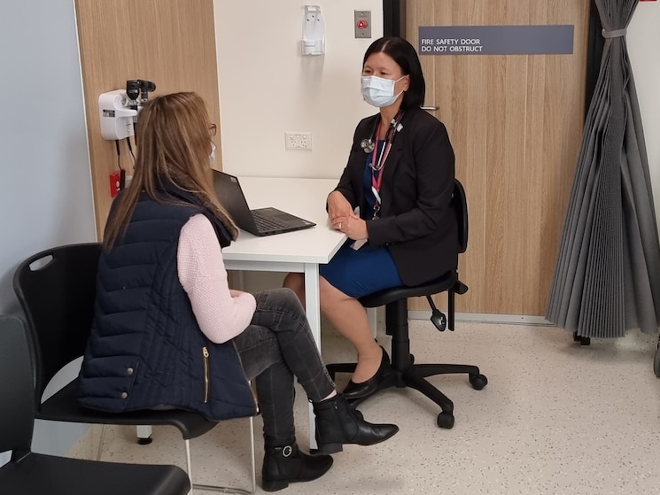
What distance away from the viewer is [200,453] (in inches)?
111

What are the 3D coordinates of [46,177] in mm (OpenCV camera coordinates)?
(-809, -200, 2443)

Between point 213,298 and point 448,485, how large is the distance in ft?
3.36

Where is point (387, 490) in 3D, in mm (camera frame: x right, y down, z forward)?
(173, 729, 2584)

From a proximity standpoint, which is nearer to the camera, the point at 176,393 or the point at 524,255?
the point at 176,393

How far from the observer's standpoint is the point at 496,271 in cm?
384

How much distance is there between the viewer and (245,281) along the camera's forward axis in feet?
12.9

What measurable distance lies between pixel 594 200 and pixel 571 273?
0.30 m

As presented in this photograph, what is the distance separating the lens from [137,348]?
2066 millimetres

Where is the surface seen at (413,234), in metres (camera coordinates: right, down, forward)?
(0.27, -0.04, 2.83)

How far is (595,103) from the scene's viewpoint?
337 centimetres

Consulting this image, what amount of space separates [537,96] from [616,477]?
1.65m

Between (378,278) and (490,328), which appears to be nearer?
(378,278)

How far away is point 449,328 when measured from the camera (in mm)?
3082

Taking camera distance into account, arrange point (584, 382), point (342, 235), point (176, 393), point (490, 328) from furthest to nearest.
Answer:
point (490, 328) > point (584, 382) > point (342, 235) > point (176, 393)

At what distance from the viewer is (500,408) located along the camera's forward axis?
10.1 feet

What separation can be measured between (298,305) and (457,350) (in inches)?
53.0

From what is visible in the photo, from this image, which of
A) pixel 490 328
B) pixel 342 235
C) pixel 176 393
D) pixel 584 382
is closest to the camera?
pixel 176 393

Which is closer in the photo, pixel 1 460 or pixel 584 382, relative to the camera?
pixel 1 460

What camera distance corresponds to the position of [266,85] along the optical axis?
12.3ft

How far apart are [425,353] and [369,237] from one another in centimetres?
94

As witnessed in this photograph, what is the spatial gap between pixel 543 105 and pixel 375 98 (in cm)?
102

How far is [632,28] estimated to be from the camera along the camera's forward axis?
11.2 ft
